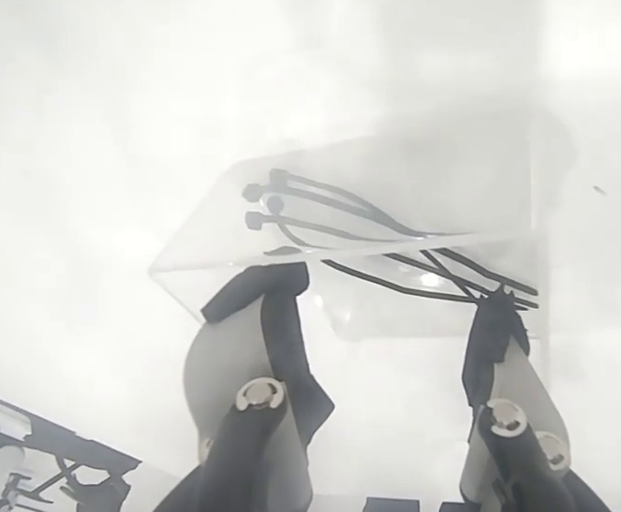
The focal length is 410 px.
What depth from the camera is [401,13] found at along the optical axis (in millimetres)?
96

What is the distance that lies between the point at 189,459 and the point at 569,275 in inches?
16.94

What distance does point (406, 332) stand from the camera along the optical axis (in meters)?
0.171

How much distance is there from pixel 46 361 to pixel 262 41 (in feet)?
1.010

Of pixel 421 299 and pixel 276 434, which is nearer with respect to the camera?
pixel 276 434

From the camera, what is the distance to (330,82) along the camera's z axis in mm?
112

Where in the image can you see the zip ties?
[341,204]

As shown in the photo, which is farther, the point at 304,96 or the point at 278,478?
the point at 304,96

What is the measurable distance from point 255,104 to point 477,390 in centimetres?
9.6

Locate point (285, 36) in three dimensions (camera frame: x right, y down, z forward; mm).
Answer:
(-4, -50, 109)

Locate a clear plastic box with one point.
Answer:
[466, 182]

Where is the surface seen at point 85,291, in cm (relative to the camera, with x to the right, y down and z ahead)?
(-10.9, 2.1, 23.4)

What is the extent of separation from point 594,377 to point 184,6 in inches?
7.23

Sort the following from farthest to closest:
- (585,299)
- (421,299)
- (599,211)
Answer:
(421,299), (585,299), (599,211)

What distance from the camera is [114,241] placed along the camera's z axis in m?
0.195

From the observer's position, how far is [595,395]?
0.514 feet

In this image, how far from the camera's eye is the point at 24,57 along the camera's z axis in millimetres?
144

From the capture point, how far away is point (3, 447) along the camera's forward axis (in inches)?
102.55

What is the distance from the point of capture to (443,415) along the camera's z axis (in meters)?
0.211
